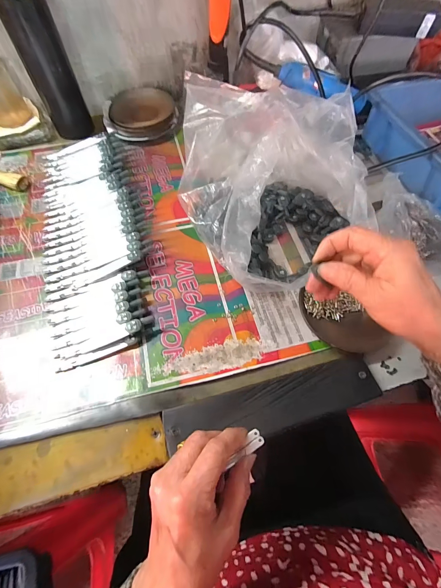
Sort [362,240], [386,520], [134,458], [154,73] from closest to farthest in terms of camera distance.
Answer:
[362,240] < [134,458] < [386,520] < [154,73]

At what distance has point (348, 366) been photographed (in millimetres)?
317

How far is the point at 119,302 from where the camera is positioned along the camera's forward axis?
0.340 metres

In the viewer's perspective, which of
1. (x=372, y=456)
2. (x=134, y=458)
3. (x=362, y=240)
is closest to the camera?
(x=362, y=240)

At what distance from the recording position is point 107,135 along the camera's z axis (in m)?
0.469

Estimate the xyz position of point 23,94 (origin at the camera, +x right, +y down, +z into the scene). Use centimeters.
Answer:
(-34.3, -34.9, 49.8)

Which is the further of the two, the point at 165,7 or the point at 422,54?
the point at 422,54

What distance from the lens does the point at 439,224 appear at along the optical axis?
1.310 ft

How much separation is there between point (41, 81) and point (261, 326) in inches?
19.46

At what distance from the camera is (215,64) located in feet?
1.670

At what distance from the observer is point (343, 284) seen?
0.815 feet

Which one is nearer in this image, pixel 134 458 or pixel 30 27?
pixel 134 458

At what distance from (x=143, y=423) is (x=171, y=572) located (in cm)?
12.7

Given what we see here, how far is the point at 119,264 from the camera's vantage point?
36.3cm

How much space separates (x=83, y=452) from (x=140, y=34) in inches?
24.54

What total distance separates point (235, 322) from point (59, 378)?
20.7 centimetres

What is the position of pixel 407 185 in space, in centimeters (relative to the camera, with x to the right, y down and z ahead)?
(29.8, -17.3, 45.5)

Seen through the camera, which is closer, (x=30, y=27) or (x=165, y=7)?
(x=30, y=27)

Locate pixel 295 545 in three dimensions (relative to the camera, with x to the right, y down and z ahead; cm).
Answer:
(7.9, 26.7, 30.3)

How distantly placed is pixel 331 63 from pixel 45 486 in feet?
2.454

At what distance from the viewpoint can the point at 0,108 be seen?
473mm

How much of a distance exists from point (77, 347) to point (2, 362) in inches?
3.41

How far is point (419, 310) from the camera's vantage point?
0.223 m
